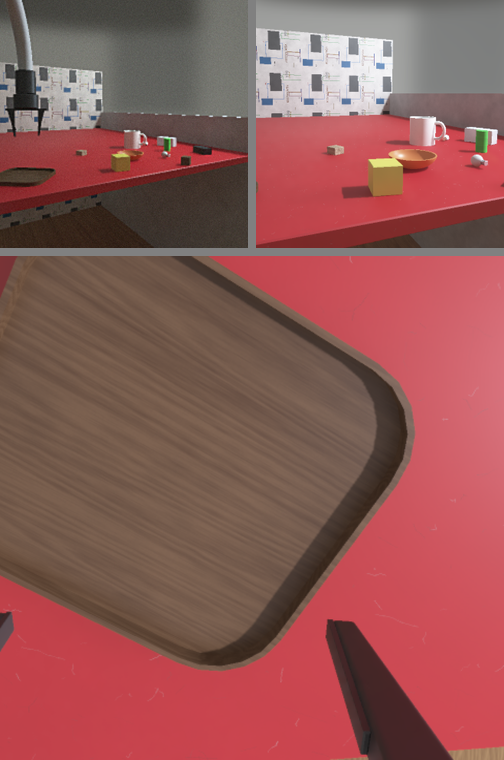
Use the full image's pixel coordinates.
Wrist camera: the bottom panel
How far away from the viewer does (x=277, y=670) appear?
0.26 metres

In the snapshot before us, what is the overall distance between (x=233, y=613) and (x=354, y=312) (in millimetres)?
135

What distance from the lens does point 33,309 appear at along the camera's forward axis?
19.8 centimetres

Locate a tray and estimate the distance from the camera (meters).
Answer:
[166,451], 0.220 meters

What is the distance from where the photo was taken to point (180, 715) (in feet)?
0.89

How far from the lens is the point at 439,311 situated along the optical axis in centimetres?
20.9

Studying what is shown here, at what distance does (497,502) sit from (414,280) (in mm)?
98

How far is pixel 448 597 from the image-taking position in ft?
0.83

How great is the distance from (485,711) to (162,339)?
0.759 feet

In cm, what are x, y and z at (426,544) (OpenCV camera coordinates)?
(7.5, 1.6, 24.3)

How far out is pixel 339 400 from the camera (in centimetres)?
21.6

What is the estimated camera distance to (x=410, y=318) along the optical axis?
0.686 ft

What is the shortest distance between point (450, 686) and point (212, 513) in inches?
5.71

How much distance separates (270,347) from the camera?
0.21 m

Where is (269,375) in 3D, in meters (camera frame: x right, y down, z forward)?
(0.006, -0.051, 0.211)
